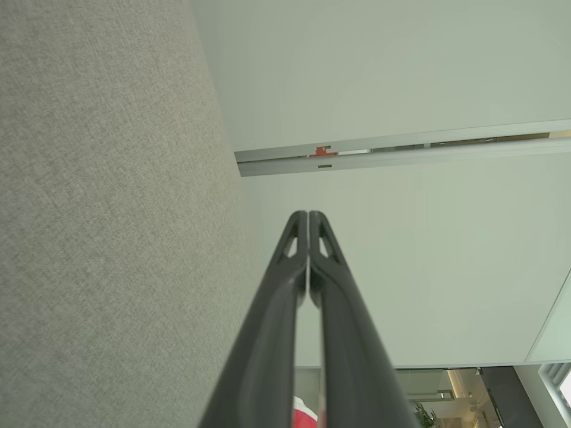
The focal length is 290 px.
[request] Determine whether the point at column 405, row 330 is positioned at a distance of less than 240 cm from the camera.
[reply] Yes
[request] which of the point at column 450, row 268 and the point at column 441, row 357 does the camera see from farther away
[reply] The point at column 441, row 357
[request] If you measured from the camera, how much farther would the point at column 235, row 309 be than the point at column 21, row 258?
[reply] 23.1 cm
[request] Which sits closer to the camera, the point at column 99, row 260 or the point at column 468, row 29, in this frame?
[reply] The point at column 99, row 260
